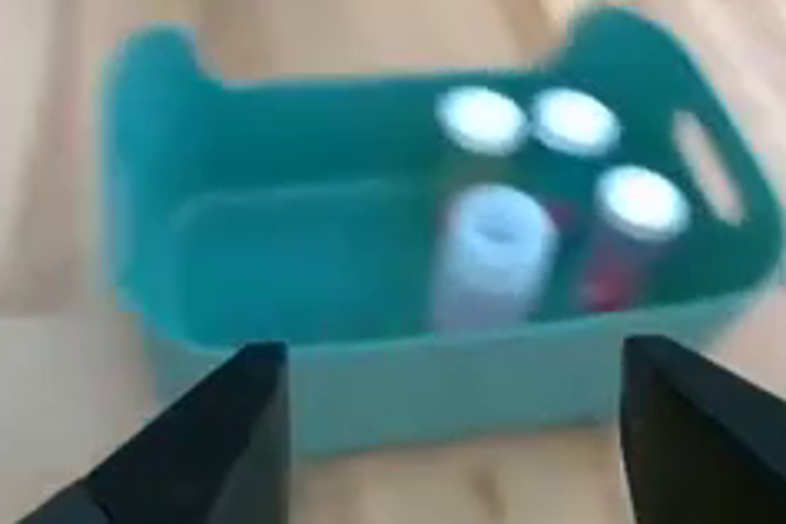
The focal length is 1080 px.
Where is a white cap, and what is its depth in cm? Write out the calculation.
Position in the image: (575, 124)
Edge pixels: (535, 124), (618, 124)
Span in pixels = 618 - 535 = 83 px
True span ~ 2.9 cm
Distance from the camera = focal length * true span / span in pixels = 1080 * 2.9 / 83 = 37.7 cm
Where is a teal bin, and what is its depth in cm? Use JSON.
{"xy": [273, 174], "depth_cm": 41.2}
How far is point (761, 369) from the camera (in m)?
0.377
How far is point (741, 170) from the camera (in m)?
0.346
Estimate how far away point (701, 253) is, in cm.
35.8
